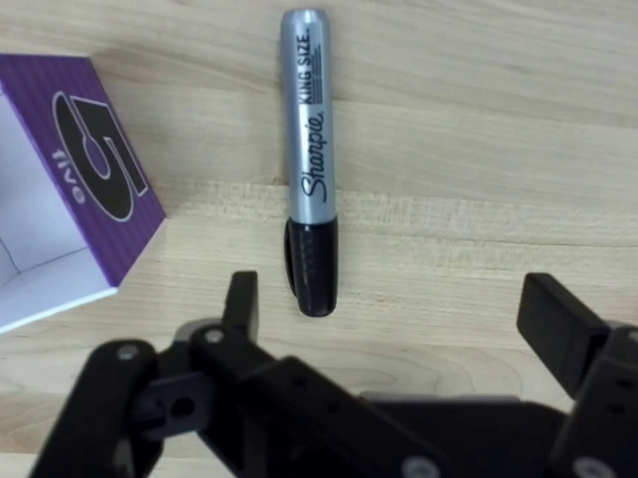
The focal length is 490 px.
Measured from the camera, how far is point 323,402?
8.6cm

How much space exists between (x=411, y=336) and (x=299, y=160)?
0.12 meters

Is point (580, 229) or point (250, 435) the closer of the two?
point (250, 435)

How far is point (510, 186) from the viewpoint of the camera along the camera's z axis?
0.25 meters

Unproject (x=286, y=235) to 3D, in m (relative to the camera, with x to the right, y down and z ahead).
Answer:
(-0.017, -0.002, 0.243)

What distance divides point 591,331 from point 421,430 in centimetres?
6.7

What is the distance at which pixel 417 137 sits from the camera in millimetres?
237

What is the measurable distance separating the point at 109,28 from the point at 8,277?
125mm

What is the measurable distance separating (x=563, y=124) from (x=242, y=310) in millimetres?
193

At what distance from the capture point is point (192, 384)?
11.0 centimetres

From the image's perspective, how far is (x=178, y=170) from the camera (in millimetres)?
231

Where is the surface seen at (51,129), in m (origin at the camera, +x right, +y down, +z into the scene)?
(-0.087, -0.036, 0.154)

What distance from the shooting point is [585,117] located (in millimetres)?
241

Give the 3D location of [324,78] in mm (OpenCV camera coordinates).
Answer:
(2, -68, 208)

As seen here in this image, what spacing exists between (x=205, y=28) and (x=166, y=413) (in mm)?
167

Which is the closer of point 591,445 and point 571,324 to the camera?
point 591,445

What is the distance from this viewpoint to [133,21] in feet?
0.68

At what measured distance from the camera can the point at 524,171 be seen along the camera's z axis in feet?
0.81

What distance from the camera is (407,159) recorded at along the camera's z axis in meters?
0.24

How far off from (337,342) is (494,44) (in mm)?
168

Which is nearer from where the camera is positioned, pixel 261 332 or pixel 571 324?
pixel 571 324

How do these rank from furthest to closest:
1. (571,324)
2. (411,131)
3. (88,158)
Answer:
(411,131) > (88,158) > (571,324)

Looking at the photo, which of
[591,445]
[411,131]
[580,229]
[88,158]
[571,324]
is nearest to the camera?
[591,445]
